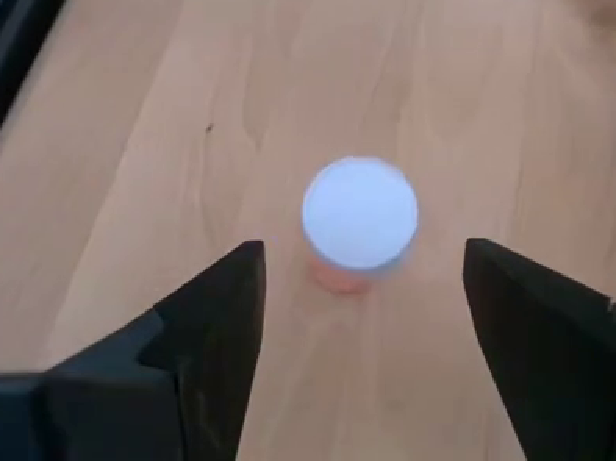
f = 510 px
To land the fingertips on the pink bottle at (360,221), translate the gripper 3 millimetres to the left, 6 millimetres up and 9 millimetres forward.
